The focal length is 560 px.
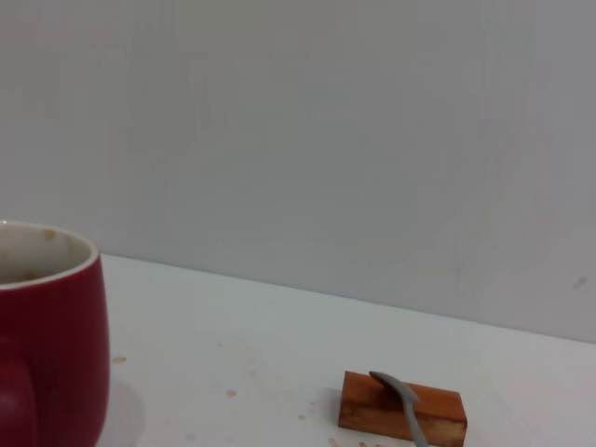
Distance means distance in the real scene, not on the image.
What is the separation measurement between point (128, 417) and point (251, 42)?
0.27m

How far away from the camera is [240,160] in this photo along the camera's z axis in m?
0.44

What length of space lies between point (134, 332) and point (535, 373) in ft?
0.85

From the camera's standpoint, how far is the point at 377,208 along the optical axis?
0.43 meters

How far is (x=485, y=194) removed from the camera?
0.42 metres

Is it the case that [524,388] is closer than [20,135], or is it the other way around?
[524,388]

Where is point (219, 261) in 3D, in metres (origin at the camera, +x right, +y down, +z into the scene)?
(-0.070, 0.030, 0.465)

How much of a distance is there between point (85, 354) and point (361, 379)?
0.484ft

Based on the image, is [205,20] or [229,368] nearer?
[229,368]

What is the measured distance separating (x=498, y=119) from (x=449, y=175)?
0.05m

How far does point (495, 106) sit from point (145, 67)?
0.26 metres

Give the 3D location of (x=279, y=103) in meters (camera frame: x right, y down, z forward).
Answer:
(-0.018, -0.091, 0.422)

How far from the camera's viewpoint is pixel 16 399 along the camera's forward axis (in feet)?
0.52

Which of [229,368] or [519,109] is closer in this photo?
[229,368]

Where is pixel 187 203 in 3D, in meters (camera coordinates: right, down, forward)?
(-0.094, -0.017, 0.456)

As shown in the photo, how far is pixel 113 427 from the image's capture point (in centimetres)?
25.7

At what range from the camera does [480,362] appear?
0.38 m

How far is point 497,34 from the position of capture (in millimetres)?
387

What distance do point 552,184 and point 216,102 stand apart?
0.835 ft

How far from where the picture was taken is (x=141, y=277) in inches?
17.22

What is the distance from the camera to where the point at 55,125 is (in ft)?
1.49
